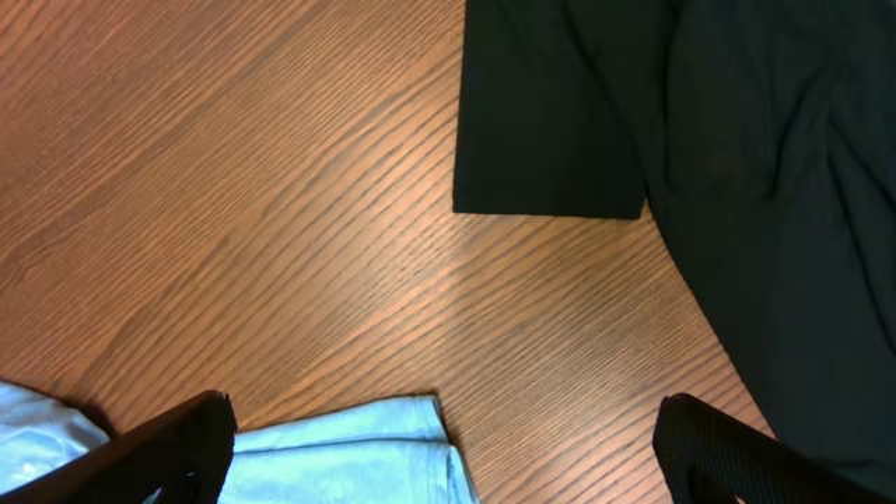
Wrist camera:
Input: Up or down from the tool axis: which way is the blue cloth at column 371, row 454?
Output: down
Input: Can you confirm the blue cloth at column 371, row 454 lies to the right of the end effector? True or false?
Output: false
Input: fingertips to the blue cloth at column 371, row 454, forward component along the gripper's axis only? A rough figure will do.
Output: 18 cm
